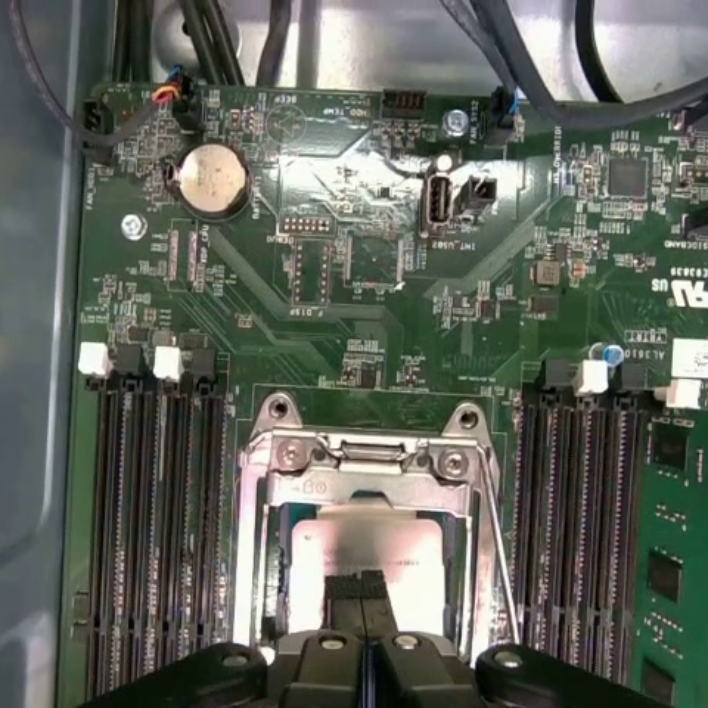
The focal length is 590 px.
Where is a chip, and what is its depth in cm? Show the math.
Location: (626, 170)
Opposite edges: (608, 177), (646, 177)
Size in the image = 646 - 608 = 38 px
Real size ≈ 1.1 cm
Depth = focal length · real size / size in the image = 590 · 1.1 / 38 = 17.1 cm
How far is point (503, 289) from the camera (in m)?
0.173
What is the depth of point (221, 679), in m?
0.097
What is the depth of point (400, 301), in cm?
17.4
